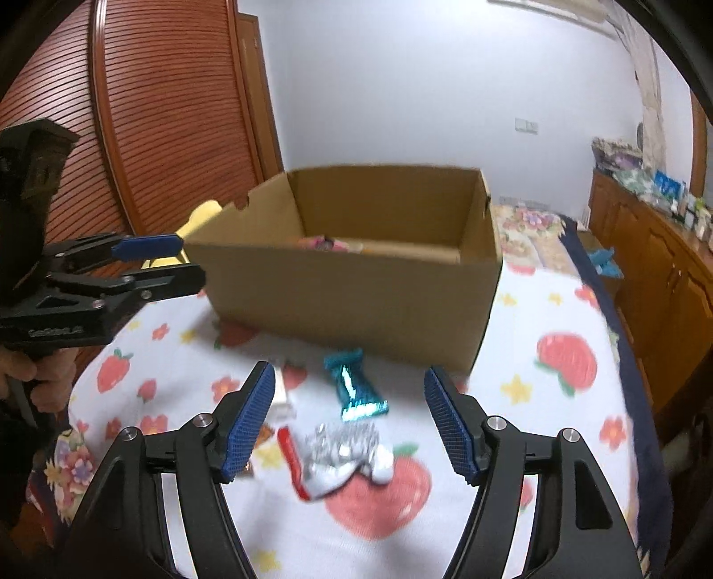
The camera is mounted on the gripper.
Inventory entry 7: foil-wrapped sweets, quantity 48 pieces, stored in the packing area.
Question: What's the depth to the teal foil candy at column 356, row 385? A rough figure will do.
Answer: Approximately 23 cm

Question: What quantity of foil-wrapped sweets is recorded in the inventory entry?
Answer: The recorded quantity is 48 pieces.

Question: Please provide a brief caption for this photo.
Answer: Grippers near shiny wrapped items and a box

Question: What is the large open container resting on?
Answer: A strawberry-patterned cloth

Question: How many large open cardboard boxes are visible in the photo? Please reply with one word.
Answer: One

